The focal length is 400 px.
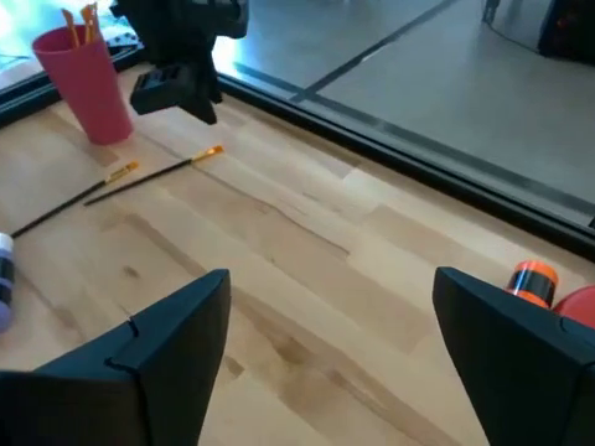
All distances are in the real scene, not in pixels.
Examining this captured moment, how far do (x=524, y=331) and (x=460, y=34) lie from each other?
9.524 ft

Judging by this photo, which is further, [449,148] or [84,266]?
[449,148]

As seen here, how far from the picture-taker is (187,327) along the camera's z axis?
0.076 metres

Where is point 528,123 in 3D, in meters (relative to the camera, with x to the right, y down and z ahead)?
(1.095, -0.473, 1.875)

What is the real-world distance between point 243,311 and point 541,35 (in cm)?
261.5

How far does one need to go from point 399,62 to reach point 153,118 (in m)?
2.082

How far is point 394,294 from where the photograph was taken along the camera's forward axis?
35.6 centimetres

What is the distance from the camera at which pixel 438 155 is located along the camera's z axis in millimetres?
1762

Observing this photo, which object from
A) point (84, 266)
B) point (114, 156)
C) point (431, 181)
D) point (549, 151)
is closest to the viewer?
point (84, 266)

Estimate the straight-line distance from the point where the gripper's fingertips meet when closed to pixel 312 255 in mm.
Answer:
282

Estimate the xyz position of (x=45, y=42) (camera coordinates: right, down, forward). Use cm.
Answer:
(-29.1, -20.8, 46.5)

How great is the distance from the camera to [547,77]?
211.8 cm

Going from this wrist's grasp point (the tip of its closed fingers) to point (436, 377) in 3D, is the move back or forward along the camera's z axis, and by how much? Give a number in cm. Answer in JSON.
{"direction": "forward", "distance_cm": 19.6}

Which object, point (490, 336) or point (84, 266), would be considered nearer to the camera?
point (490, 336)

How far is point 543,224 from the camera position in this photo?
0.380 metres

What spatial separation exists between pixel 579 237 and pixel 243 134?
0.391 metres

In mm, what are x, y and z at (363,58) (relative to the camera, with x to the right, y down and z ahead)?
(394, -976, 2375)

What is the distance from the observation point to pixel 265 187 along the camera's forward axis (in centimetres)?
45.8

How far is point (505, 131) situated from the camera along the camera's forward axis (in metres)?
1.846

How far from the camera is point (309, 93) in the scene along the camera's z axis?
2154 mm

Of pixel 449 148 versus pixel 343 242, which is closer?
pixel 343 242

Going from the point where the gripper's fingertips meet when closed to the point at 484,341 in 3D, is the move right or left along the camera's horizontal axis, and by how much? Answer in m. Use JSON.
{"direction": "right", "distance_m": 0.026}

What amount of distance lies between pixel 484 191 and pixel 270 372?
0.279 m

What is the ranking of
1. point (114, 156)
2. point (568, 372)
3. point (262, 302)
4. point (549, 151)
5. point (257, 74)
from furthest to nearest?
1. point (257, 74)
2. point (549, 151)
3. point (114, 156)
4. point (262, 302)
5. point (568, 372)

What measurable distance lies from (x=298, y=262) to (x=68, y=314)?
0.212m

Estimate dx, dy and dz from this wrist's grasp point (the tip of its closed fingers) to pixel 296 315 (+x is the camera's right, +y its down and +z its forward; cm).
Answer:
(-1.3, 6.2, 24.0)

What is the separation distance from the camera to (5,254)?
385 mm
